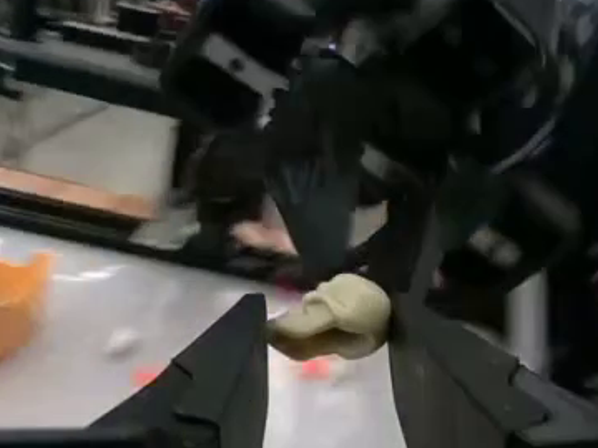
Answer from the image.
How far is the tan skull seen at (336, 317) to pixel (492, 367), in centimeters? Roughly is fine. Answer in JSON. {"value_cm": 3}
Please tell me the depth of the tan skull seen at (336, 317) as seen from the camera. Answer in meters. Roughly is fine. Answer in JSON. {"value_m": 0.10}
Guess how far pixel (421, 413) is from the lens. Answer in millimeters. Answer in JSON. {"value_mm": 85}
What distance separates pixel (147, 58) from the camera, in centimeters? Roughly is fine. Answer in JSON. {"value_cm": 100}
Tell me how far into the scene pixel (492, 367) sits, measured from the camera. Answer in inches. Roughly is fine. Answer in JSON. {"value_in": 3}
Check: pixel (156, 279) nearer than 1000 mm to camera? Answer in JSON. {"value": true}
